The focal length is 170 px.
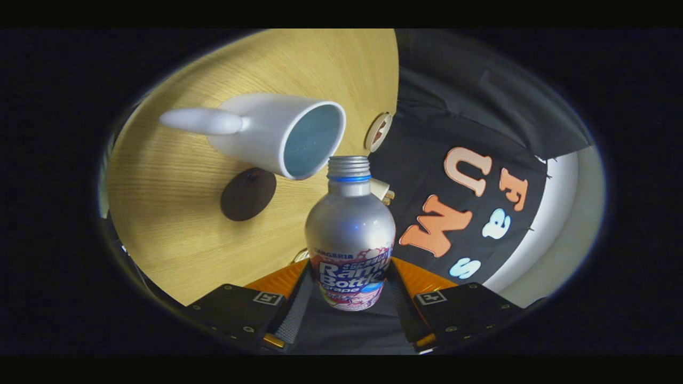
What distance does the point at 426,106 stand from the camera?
75.2 centimetres

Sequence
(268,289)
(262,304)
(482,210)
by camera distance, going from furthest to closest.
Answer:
(482,210) → (268,289) → (262,304)

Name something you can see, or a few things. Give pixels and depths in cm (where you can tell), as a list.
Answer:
- dark round coaster [248,193]
- wooden table [176,223]
- silver metal bottle [350,229]: 10.1 cm
- small round wooden disc [378,132]
- white cup [267,130]

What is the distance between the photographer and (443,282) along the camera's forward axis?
8.7cm

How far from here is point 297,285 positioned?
0.097 m

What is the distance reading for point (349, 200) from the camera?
0.110 meters

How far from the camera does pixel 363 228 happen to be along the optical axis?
10.2cm

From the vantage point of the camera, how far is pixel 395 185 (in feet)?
2.543

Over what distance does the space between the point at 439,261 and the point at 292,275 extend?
0.893 meters

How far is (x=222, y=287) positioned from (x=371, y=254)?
10.1 cm

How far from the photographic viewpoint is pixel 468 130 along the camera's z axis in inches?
27.68

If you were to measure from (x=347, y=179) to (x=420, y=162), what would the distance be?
2.471ft

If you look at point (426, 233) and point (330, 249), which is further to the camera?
point (426, 233)

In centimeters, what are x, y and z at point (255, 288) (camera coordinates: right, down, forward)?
(-6.0, 7.0, 8.4)

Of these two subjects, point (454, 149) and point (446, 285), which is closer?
point (446, 285)

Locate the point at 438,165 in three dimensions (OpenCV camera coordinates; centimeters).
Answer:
(44.9, -16.7, 73.9)

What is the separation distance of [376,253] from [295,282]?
6.1 centimetres

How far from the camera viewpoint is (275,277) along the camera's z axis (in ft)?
0.343
